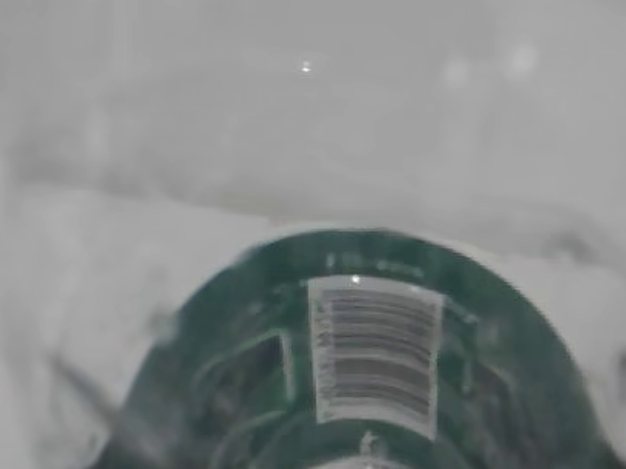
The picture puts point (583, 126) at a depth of 0.355 m.
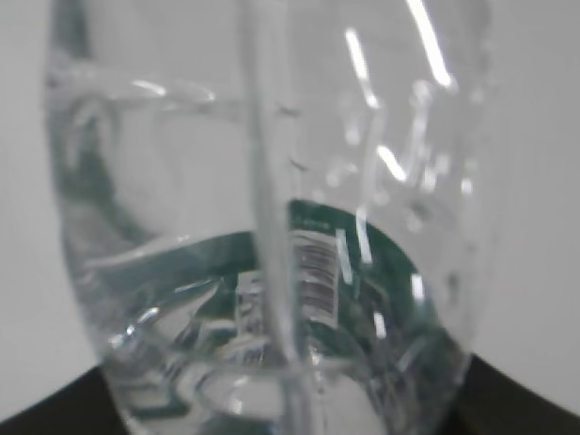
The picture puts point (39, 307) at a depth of 0.356 m.
